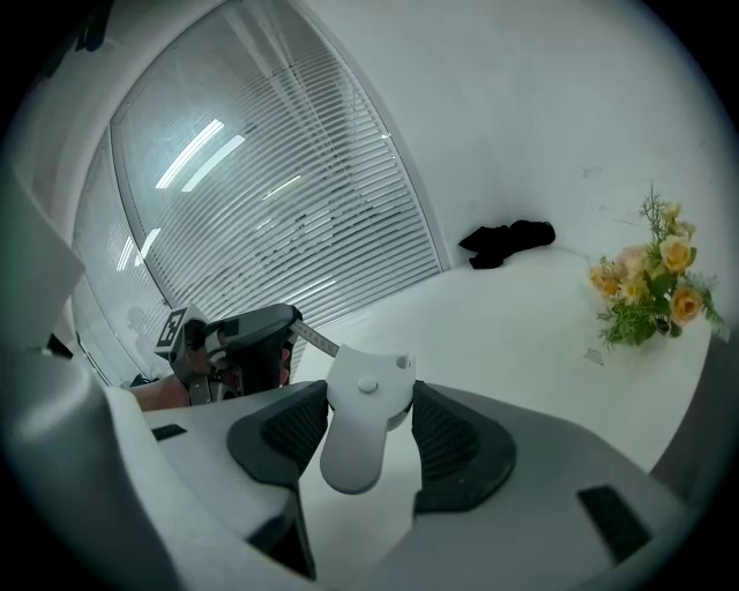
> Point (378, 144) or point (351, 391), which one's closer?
It's point (351, 391).
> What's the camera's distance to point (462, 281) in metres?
Looks like 0.453 metres.
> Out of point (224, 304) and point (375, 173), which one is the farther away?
Point (224, 304) is further.
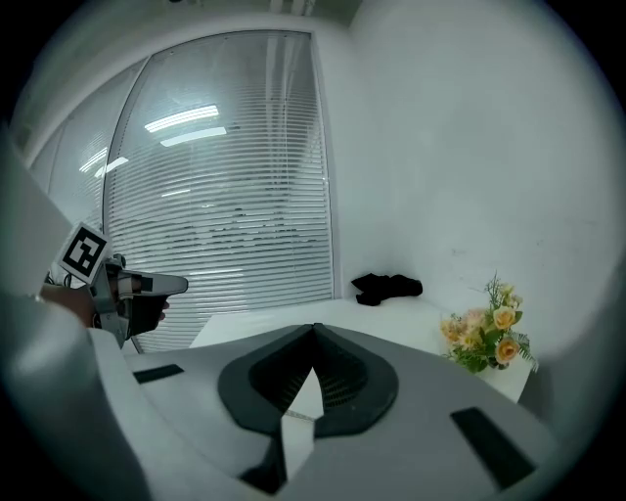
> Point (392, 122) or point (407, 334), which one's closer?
It's point (407, 334).
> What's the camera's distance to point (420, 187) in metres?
Looks like 0.461 metres.
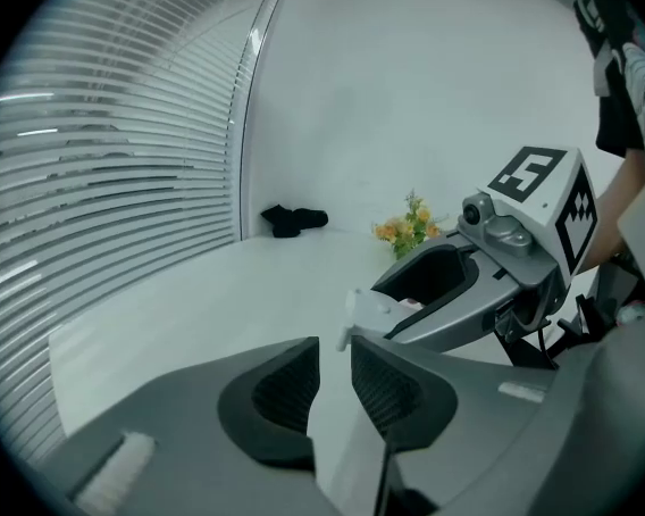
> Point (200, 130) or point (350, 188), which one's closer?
It's point (200, 130).
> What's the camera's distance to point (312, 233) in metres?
Looks like 0.633 metres.
